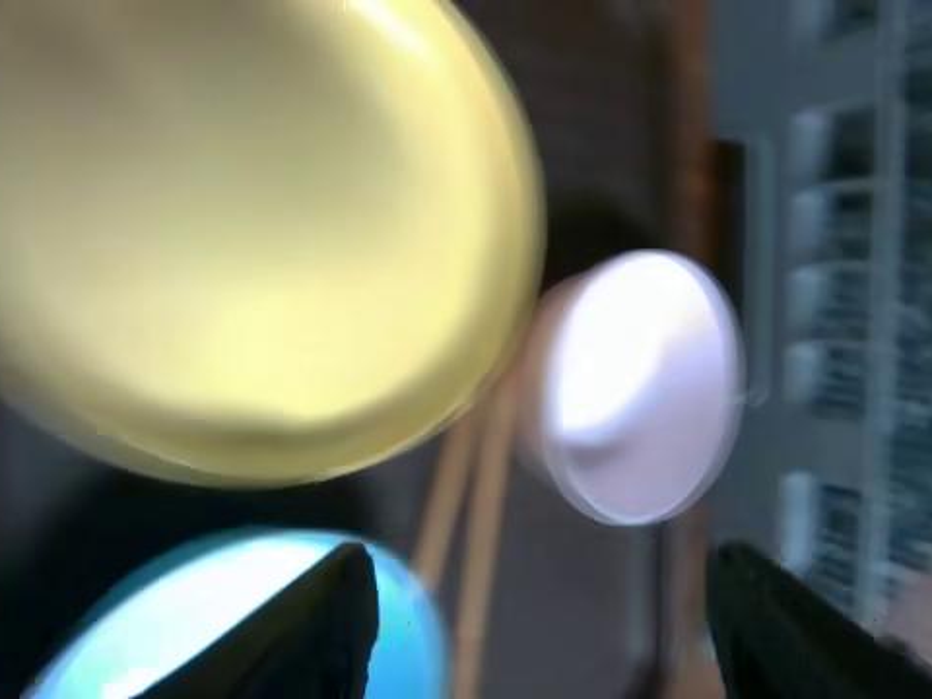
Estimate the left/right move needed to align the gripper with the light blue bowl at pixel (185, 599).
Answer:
Left by 4.6 inches.
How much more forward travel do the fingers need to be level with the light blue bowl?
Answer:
3.1 inches.
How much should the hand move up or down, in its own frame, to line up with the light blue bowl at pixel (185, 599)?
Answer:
Down by 3.7 inches.
